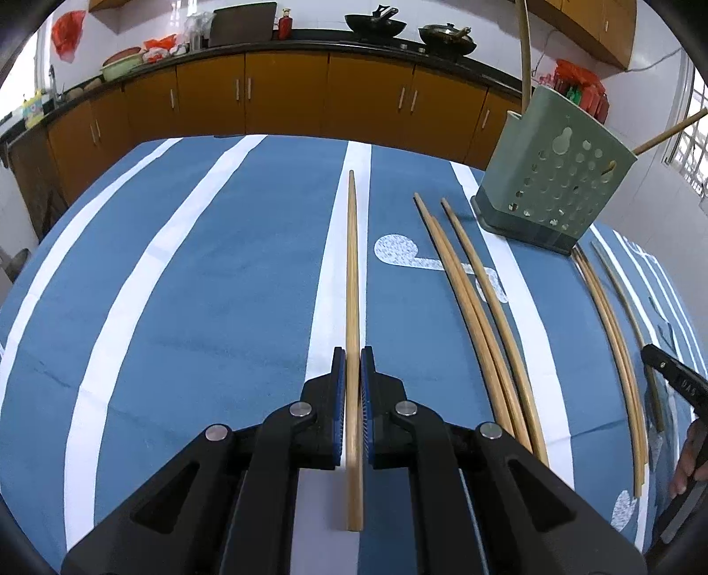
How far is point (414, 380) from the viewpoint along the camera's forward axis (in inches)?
5.12

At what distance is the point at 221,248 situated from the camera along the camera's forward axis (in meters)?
0.167

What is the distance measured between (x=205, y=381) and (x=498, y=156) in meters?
0.277

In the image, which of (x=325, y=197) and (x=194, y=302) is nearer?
(x=194, y=302)

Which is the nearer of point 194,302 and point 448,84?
point 194,302

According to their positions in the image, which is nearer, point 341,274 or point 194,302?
point 194,302

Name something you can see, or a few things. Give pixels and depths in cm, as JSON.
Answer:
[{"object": "cabinets", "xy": [283, 89], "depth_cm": 98.0}, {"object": "single chopstick", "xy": [353, 274], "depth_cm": 16.5}, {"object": "green perforated holder", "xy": [553, 177], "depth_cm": 17.3}]

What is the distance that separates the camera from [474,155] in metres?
1.244

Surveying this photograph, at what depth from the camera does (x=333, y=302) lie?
0.504ft

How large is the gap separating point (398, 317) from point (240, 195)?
16.4 centimetres

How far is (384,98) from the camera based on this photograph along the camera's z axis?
3.405 ft

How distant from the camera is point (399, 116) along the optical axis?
1108 millimetres

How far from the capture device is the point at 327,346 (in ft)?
0.446

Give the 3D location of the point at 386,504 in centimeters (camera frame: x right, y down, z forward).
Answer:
(1.4, 9.3, 8.9)

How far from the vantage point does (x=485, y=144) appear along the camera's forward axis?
1.189 metres

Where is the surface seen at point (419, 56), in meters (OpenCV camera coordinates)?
(0.296, -1.021, 0.863)

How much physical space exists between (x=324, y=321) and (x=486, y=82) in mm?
1425

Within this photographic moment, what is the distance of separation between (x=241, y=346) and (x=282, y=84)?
1288 mm
